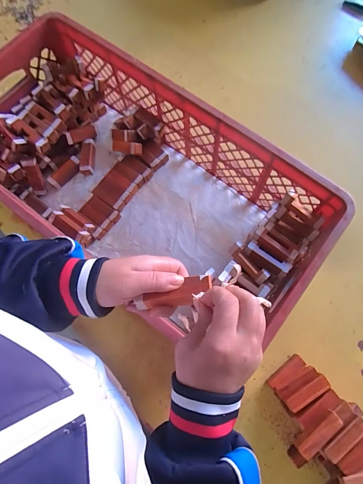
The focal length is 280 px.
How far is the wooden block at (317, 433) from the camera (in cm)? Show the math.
Edge pixels: (298, 454), (337, 415)
Real span ≈ 8.4 cm
Span in the image = √((337 - 298)² + (454 - 415)²) = 55 px
Depth = focal length · real span / span in the image = 280 · 8.4 / 55 = 42.8 cm
